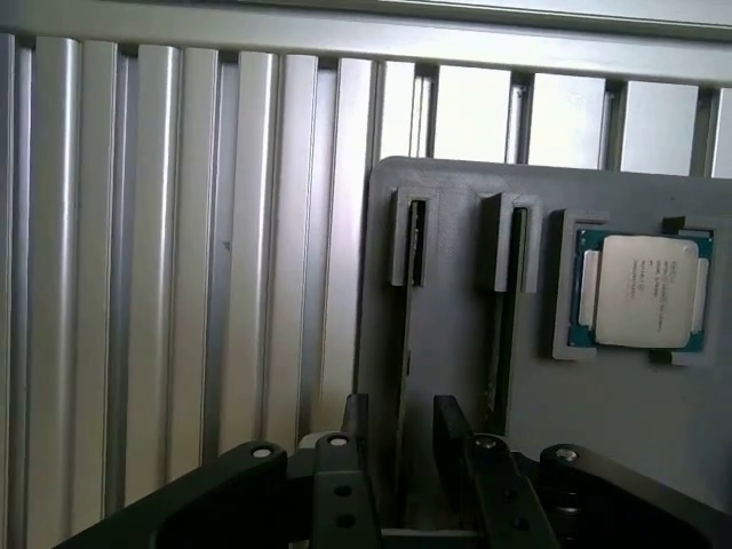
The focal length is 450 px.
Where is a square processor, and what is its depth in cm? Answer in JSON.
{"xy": [638, 285], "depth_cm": 16.8}
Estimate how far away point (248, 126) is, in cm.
18.4
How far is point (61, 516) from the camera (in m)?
0.188
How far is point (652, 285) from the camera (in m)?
0.168
